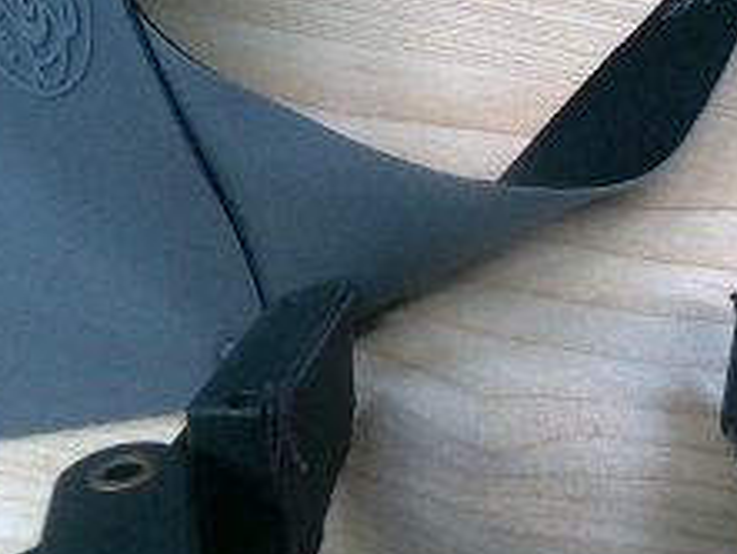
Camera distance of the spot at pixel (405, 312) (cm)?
11.9cm

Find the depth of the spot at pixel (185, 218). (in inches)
4.0in

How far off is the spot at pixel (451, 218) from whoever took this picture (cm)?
10.2cm

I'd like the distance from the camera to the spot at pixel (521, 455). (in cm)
10.4cm

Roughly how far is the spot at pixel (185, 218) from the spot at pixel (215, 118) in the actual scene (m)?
0.016m

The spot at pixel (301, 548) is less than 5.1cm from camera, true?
no

